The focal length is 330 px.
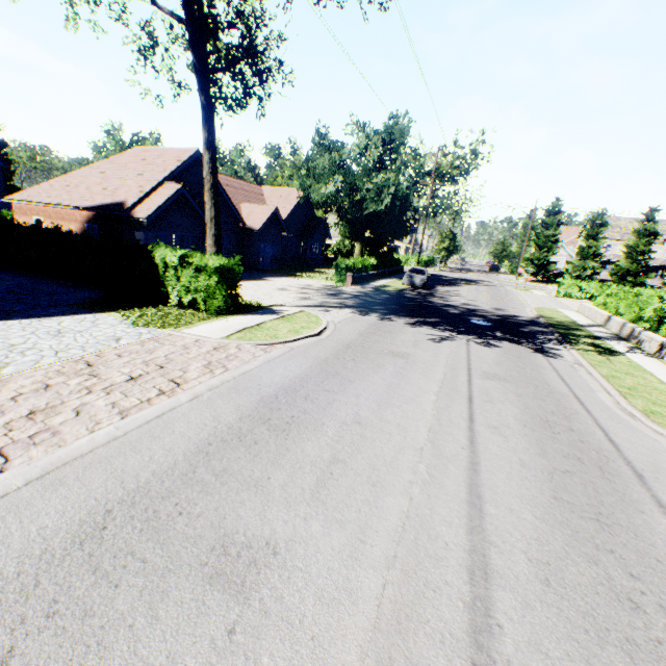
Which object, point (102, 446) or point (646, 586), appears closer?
point (646, 586)

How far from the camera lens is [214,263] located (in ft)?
39.0

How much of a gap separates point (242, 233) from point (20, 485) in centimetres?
2584

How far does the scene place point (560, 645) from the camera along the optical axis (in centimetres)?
305

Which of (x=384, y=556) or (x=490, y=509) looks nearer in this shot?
(x=384, y=556)

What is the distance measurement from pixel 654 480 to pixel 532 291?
114ft

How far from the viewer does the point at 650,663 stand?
299 centimetres

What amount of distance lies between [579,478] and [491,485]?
168cm

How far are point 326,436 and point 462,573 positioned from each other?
9.17 feet

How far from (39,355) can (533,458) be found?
35.0ft

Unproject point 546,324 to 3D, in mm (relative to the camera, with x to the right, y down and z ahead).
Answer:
(11690, -484, 18203)

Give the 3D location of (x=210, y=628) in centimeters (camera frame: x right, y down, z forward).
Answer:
(-106, 255, 288)

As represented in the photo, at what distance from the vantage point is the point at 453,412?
7.21 m

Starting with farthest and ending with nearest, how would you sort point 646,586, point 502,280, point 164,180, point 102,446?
point 502,280, point 164,180, point 102,446, point 646,586

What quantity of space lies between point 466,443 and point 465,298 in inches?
847

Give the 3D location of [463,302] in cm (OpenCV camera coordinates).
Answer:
(916, -215, 2334)

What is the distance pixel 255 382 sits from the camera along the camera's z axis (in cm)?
752

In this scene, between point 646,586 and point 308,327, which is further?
point 308,327

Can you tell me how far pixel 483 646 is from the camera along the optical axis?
2.98 m

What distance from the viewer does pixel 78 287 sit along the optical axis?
48.4ft

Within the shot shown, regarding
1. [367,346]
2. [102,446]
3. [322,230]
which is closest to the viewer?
[102,446]

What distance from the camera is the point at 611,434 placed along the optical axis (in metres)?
7.04

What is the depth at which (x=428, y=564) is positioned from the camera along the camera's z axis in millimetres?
3691
